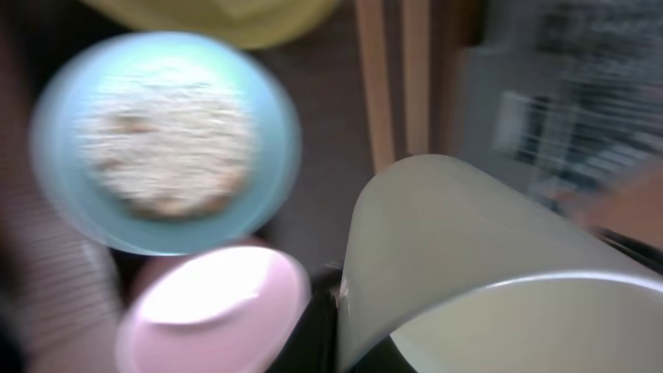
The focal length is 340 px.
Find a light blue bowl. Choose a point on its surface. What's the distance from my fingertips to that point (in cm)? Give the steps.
Where the fingertips would meet: pixel (330, 306), depth ≈ 9.5 cm
Light blue bowl: pixel (93, 210), depth ≈ 17.9 cm
Forward = object depth - fingertip depth = 17.9 - 9.5 = 8.4 cm
Right of the fingertips ≈ -12.8 cm
Down from the fingertips ≈ -2.1 cm
Distance = √(forward² + right² + down²) = √(8.4² + (-12.8)² + (-2.1)²) = 15.5 cm
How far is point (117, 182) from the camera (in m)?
0.190
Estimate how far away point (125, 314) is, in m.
0.235
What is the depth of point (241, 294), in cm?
26.9
